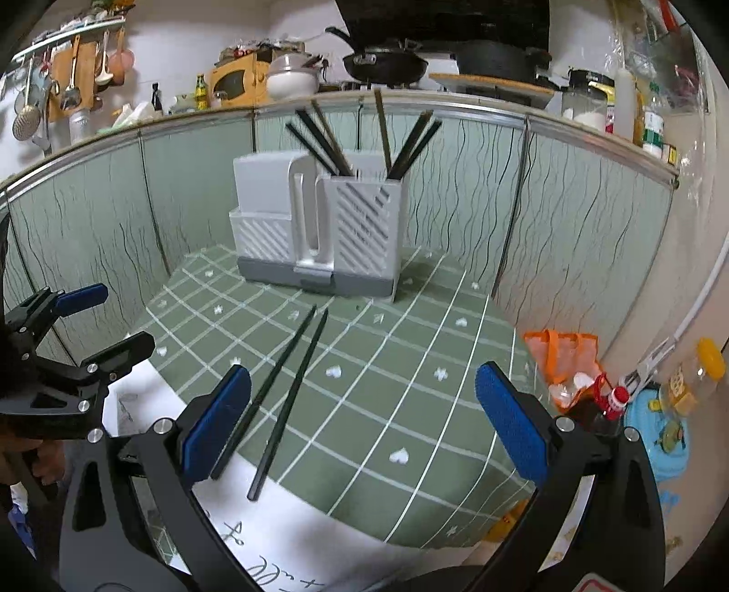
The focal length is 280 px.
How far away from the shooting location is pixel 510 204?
1.954 ft

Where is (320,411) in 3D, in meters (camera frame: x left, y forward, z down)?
(0.038, 0.238, 0.110)

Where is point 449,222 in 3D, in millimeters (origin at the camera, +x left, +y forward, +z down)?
(-235, 711, -182)

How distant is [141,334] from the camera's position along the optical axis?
0.424 ft

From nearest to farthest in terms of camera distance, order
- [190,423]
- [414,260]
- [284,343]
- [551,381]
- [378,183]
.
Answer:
1. [190,423]
2. [378,183]
3. [284,343]
4. [414,260]
5. [551,381]

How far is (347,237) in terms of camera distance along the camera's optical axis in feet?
1.100

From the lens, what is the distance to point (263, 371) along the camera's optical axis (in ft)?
0.892

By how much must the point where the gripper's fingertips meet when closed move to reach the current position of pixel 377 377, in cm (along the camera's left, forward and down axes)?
(-1.4, 14.3, 5.0)

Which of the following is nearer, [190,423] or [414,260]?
[190,423]

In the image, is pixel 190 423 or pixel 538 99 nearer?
pixel 190 423

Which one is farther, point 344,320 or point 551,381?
point 551,381

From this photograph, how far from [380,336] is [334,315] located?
0.221 feet

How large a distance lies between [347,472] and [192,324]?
0.272 metres

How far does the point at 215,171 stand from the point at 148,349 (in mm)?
888

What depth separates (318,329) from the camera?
0.328 metres

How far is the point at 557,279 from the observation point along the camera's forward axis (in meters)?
0.603

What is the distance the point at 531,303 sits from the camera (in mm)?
674

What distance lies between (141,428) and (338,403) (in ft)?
0.683

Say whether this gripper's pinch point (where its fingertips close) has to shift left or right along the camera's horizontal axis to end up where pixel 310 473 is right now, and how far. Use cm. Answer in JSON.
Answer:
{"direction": "left", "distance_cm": 4.2}

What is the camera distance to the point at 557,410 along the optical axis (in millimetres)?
242

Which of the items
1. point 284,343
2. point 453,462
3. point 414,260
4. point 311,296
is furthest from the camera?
point 414,260

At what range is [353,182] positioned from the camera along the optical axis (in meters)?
0.291

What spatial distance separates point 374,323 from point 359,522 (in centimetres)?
23.0

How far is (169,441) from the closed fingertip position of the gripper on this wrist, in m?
0.091

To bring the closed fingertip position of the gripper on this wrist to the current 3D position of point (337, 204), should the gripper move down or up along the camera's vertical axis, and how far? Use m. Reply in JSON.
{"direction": "up", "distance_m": 0.136}

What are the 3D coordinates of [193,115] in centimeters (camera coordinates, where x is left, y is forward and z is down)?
(52.9, 63.7, -55.2)

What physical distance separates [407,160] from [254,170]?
0.676 ft
